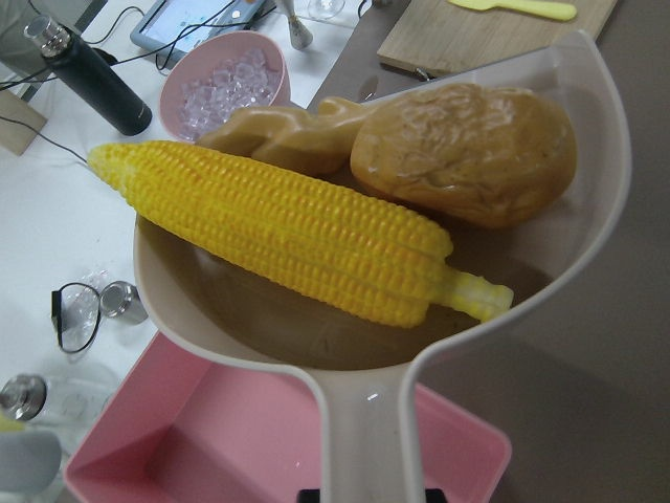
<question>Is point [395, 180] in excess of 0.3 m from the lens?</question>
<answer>No</answer>
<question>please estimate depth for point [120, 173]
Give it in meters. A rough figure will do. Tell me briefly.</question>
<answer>0.19 m.</answer>
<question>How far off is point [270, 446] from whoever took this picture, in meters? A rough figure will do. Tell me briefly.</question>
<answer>Roughly 0.50 m from the viewpoint.</answer>
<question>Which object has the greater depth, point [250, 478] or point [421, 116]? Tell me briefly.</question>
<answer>Point [250, 478].</answer>
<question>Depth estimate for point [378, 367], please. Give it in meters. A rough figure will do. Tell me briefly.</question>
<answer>Point [378, 367] sits about 0.19 m away.</answer>
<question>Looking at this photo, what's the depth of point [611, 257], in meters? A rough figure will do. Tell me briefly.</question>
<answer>Estimated at 0.48 m.</answer>
